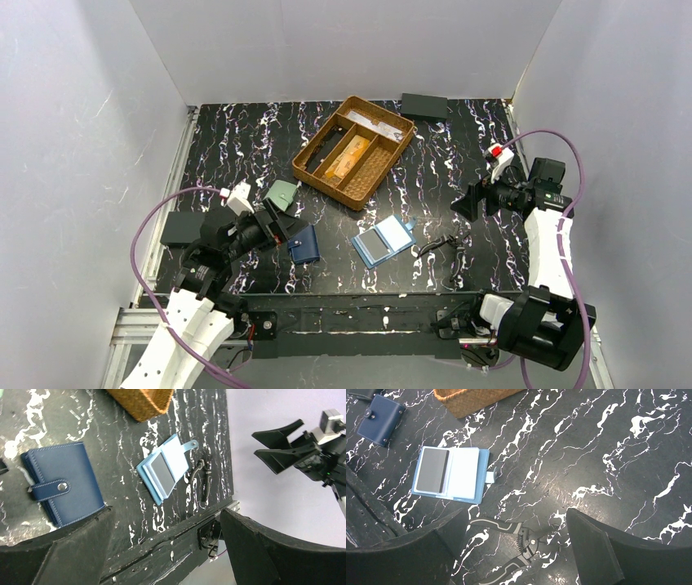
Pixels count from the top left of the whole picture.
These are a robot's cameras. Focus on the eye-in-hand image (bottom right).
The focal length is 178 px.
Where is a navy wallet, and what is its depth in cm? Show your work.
Location: (380, 419)
Opposite edges: (369, 439), (391, 400)
Apparent size = sqrt((391 - 369)^2 + (439 - 400)^2) = 45 px
True size ≈ 10.1 cm
Depth = focal length * true size / apparent size = 178 * 10.1 / 45 = 40.0 cm
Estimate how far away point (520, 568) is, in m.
0.294
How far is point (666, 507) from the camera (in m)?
0.264
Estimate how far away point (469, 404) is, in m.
0.333
